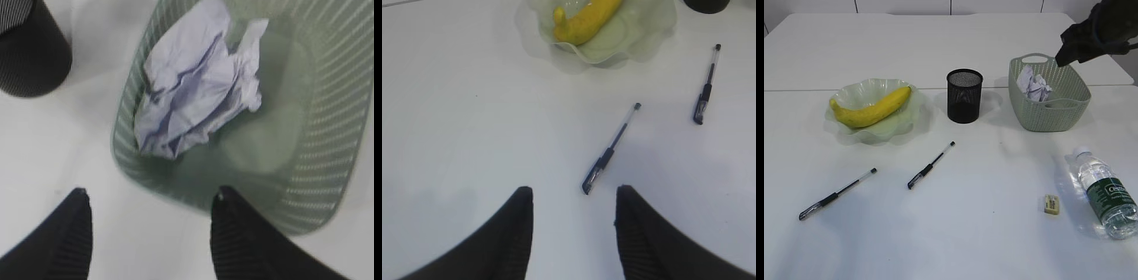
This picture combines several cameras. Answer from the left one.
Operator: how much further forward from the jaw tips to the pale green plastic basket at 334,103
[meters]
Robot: around 0.173 meters
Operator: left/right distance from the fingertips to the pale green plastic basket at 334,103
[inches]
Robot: 5.9 inches right
